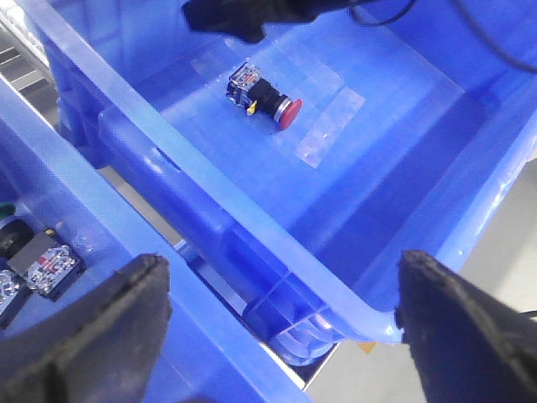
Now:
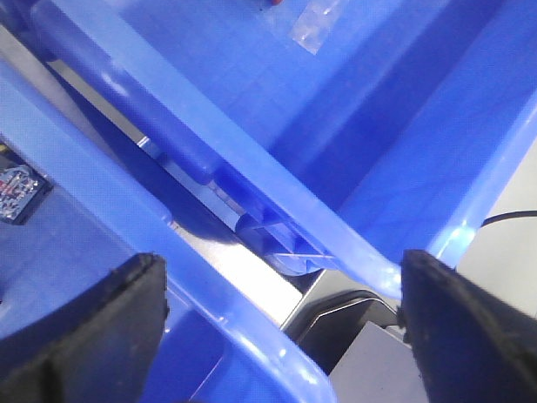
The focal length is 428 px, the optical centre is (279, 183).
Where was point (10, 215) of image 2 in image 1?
[46, 288]
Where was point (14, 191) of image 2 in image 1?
[53, 267]
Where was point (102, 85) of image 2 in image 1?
[143, 167]
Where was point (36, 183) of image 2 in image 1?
[73, 261]
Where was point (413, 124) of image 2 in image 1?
[406, 225]
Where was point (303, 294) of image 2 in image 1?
[306, 383]
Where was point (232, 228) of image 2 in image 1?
[240, 313]
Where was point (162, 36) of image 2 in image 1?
hidden
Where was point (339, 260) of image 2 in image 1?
[328, 305]
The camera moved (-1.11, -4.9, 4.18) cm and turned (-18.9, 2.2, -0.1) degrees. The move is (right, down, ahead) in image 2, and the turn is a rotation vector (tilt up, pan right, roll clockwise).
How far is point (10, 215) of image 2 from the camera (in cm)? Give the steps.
Match in image 1: (46, 288)
Lens distortion: small
Corrected for the turn = (46, 288) rotated by (18.9, -2.2, 0.1) degrees = (30, 145)
Disparity in y = 145 - 215 = -70 px
Pixels from centre = 145 - 183 = -38 px
Depth = (focal length * move down - pixels from centre * move ahead) / disparity = (428 * (-4.9) - (-38) * 4.18) / (-70) = (-2097.2 - (-158.84)) / (-70) = -1938.36 / (-70) = 27.7 cm
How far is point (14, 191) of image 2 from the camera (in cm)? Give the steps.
Match in image 1: (53, 267)
Lens distortion: small
Corrected for the turn = (53, 267) rotated by (18.9, -2.2, 0.1) degrees = (34, 124)
Disparity in y = 124 - 191 = -67 px
Pixels from centre = 124 - 183 = -59 px
Depth = (focal length * move down - pixels from centre * move ahead) / disparity = (428 * (-4.9) - (-59) * 4.18) / (-67) = (-2097.2 - (-246.62)) / (-67) = -1850.58 / (-67) = 27.6 cm
